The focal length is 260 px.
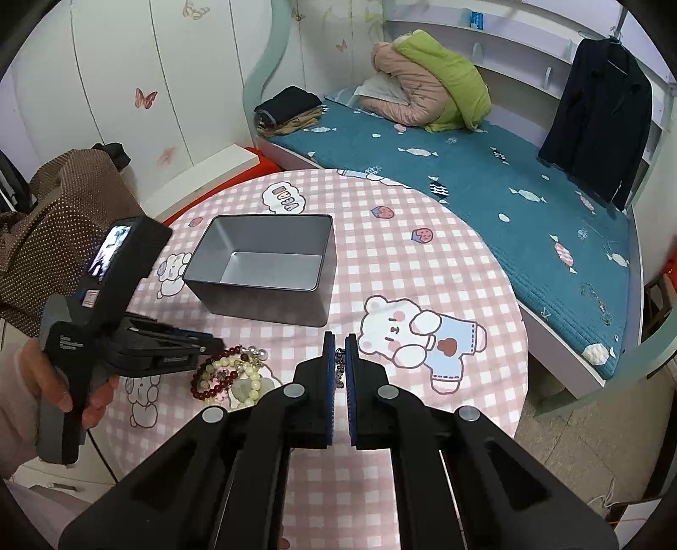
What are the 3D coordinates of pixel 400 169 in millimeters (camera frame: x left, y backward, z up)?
(-235, -908, 400)

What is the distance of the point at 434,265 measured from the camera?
29.6 cm

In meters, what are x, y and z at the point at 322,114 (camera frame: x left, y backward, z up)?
(0.088, -1.284, 0.917)

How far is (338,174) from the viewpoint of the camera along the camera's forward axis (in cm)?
41.6

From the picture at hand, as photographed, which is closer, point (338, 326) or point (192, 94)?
point (338, 326)

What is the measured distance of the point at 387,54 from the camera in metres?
0.978

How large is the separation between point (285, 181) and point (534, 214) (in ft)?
2.816

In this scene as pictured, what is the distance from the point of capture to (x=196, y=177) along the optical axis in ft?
3.551

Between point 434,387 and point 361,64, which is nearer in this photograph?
point 434,387

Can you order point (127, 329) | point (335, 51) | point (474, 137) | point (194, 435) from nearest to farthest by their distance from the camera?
point (194, 435) → point (127, 329) → point (474, 137) → point (335, 51)

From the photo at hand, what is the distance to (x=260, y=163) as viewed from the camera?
1142 mm

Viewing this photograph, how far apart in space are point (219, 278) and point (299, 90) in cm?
128.4

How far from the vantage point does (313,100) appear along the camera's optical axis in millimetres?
1131

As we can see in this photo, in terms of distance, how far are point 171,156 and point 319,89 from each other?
978 millimetres

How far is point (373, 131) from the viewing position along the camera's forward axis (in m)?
1.119

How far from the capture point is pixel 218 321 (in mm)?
272

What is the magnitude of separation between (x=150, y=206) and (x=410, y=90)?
1.389 m

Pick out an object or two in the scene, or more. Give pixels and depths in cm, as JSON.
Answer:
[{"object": "teal bed", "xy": [508, 185], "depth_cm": 83.5}]
